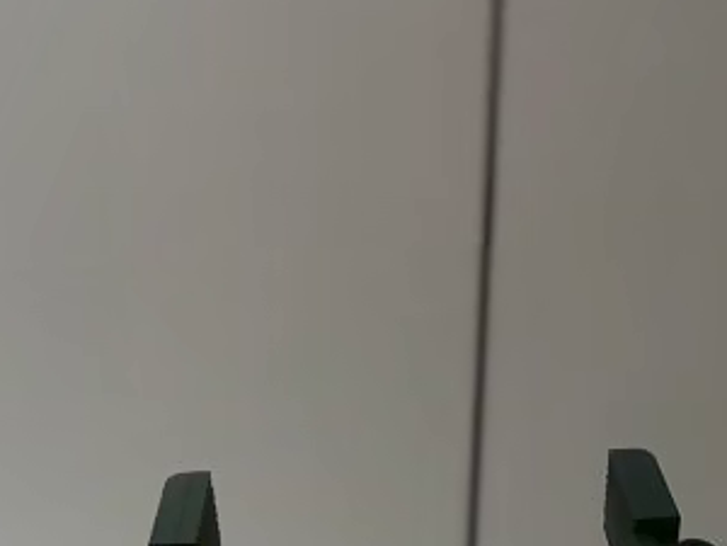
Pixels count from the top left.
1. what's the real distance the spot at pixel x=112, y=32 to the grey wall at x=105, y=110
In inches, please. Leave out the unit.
1.3
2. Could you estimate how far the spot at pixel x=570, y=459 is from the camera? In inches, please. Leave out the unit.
16.9
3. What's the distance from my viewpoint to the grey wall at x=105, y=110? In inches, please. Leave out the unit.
15.9
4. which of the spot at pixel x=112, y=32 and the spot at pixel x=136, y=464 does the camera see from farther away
spot at pixel x=136, y=464
